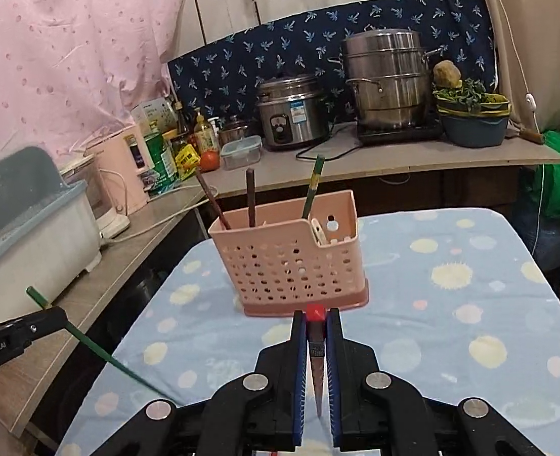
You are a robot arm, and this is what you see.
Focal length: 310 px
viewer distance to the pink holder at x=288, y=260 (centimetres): 38.9
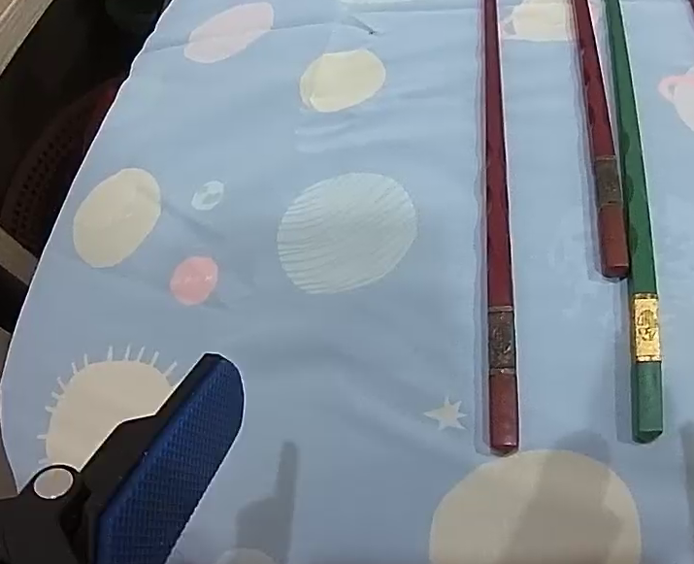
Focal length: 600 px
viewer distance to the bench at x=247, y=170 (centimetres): 22.3
